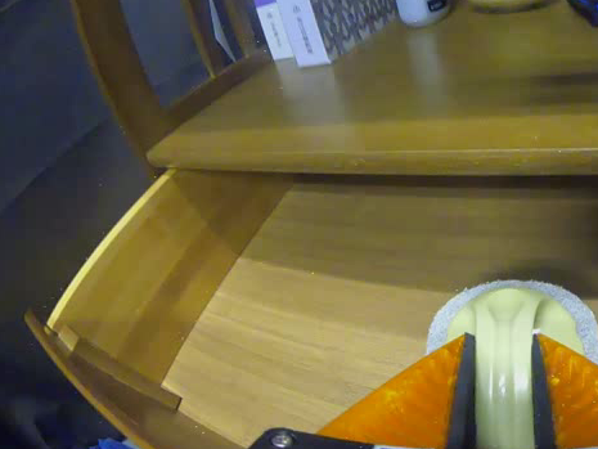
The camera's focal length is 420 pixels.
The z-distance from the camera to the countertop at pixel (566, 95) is 0.14 m.
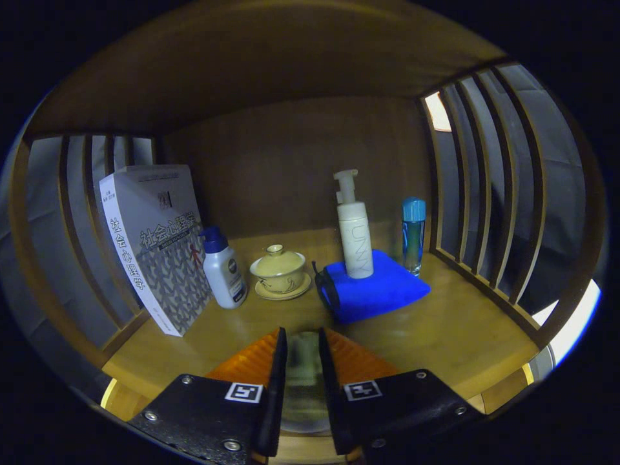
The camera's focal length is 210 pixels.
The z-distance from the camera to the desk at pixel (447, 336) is 0.16 m.
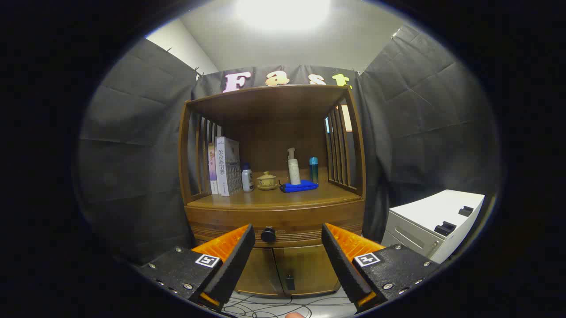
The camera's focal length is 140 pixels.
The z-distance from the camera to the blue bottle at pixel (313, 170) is 0.57 m.
